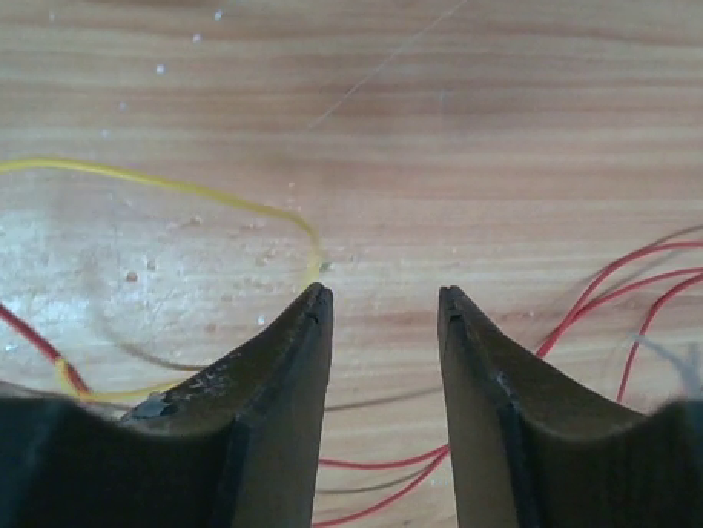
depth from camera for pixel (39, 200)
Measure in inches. 6.2 in
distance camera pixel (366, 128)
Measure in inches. 6.5 in
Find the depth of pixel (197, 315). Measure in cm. 18.5 cm
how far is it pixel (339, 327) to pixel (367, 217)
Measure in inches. 1.6 in
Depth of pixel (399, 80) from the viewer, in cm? 16.1 cm
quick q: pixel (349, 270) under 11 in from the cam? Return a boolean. true
